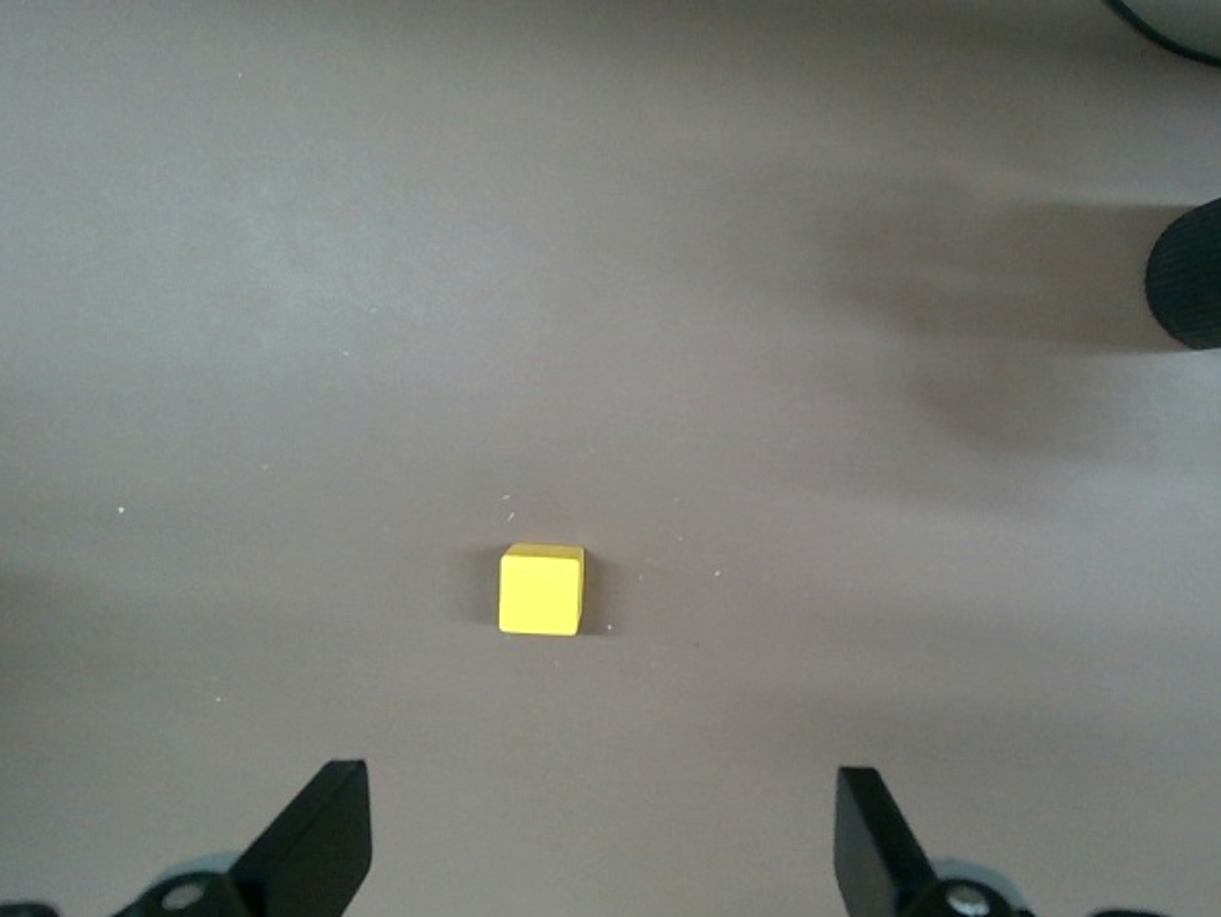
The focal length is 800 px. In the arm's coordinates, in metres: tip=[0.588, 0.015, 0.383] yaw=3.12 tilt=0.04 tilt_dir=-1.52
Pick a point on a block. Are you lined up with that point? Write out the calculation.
Block: pixel (541, 593)
Going straight down, the gripper lands at: (643, 541)
Gap right in the picture: about -0.061 m
Gap up in the picture: about -0.024 m
Picture right, in the arm's axes = (cos(yaw), sin(yaw)) = (cos(3.12), sin(3.12)) = (-1.000, 0.022)
Picture up, in the arm's axes = (-sin(yaw), cos(yaw)) = (-0.022, -1.000)
Move = gap right * picture right + gap up * picture up = -0.061 * (-1.000, 0.022) + (-0.024) * (-0.022, -1.000) = (0.062, 0.023) m
New position = tip + move = (0.588, 0.015) + (0.062, 0.023) = (0.650, 0.038) m
Length of the move = sqrt(0.062^2 + 0.023^2) = 0.066 m
Lined up (within 0.02 m)? 0.066 >= 0.02, so no
